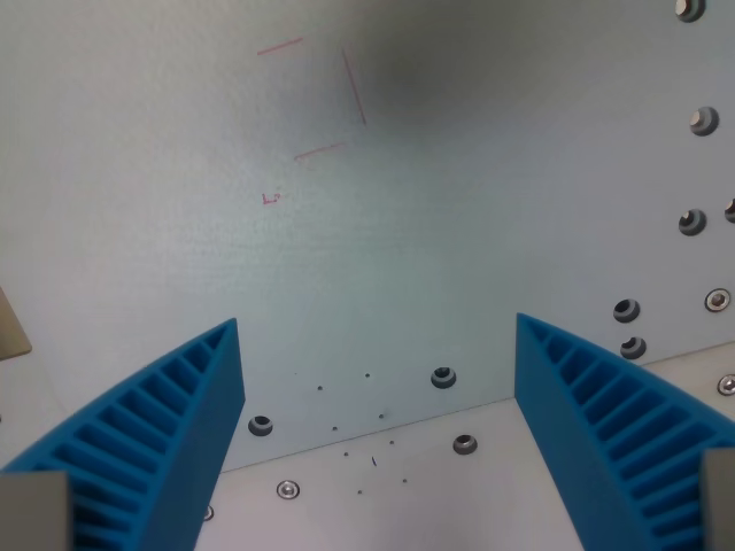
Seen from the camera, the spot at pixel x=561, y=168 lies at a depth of 0.482 m.
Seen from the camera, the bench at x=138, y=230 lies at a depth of 0.499 m.
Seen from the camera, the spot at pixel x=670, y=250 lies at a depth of 0.512 m.
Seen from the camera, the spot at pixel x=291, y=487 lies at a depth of 0.607 m.
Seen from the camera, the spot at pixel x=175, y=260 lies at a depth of 0.510 m.
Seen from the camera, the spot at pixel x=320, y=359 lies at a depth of 0.551 m.
